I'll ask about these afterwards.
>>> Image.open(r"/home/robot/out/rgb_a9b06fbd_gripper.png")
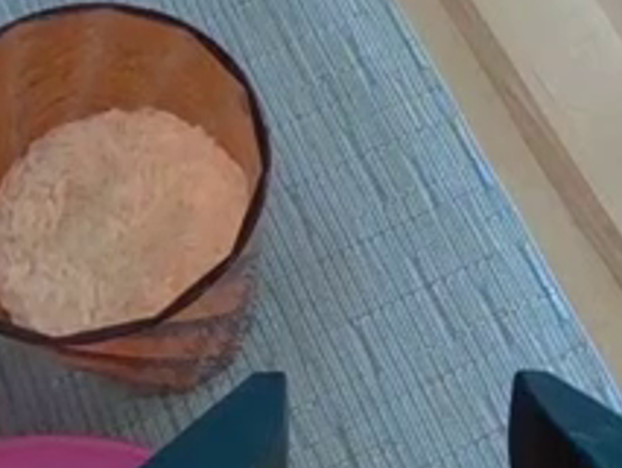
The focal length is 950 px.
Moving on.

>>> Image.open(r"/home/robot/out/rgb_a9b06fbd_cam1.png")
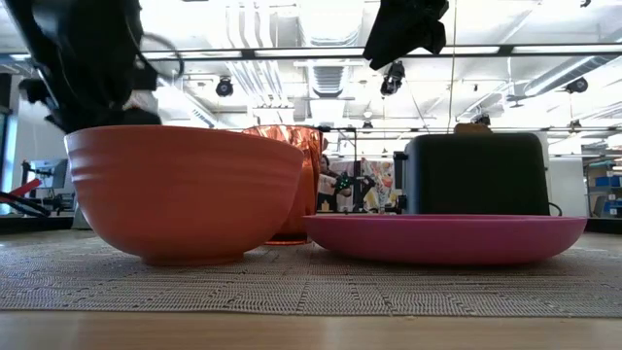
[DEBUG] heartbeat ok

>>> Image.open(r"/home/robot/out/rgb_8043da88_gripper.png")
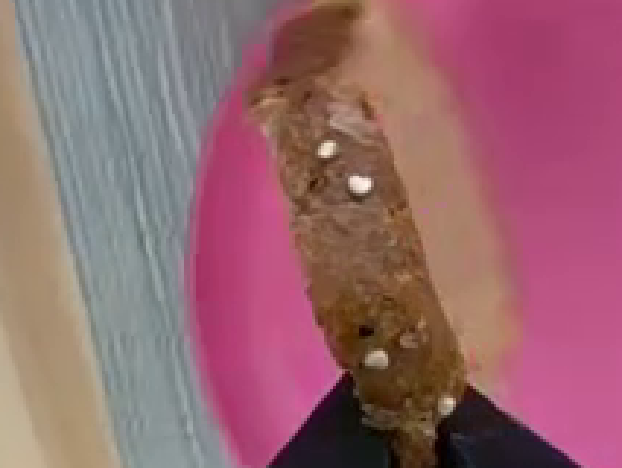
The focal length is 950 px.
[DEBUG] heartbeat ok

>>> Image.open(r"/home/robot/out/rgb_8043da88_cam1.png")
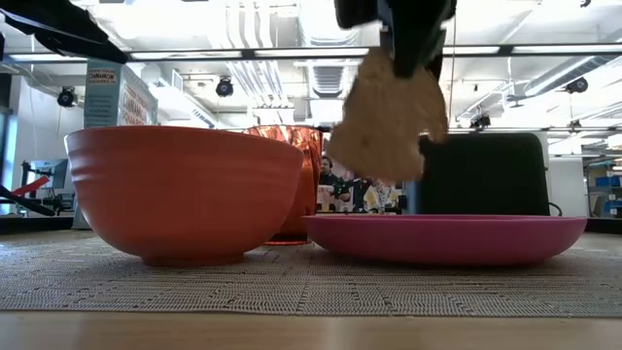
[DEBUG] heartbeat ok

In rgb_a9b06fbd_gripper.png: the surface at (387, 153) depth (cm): 35.5
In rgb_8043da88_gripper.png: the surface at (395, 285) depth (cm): 9.3
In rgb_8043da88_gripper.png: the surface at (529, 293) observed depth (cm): 24.2
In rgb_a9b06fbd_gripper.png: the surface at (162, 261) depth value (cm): 25.8
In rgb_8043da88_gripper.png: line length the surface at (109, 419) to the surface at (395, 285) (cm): 22.8
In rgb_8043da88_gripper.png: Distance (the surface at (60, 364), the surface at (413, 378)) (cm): 23.4
